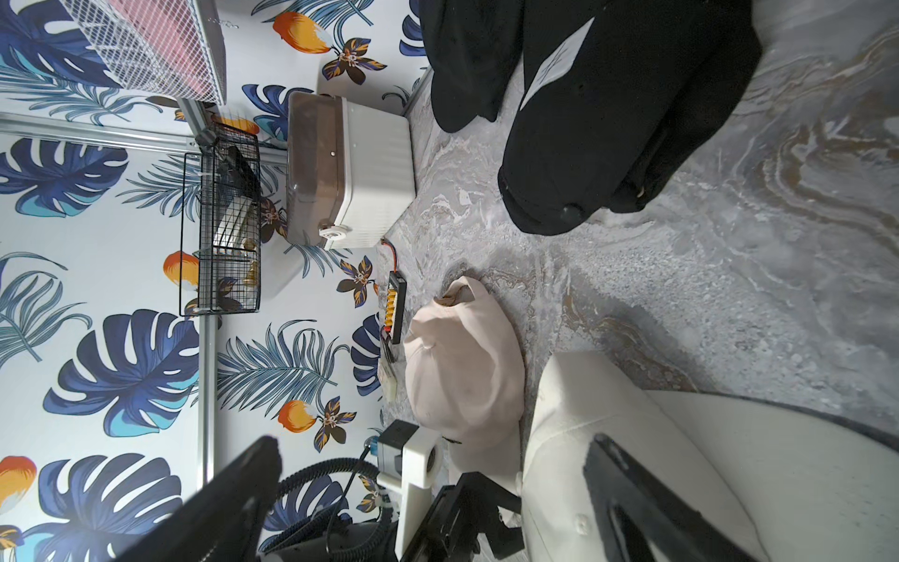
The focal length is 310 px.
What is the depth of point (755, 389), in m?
0.17
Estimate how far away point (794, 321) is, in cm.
16.0
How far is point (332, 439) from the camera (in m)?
0.81
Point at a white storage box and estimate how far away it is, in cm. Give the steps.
Location: (351, 180)
Opposite edges: (288, 170), (412, 172)
Size in pixels = sqrt((412 - 288)^2 + (172 - 170)^2) = 124 px
Actual size ≈ 21.3 cm
Distance = focal length * actual size / size in pixels = 310 * 21.3 / 124 = 53.2 cm
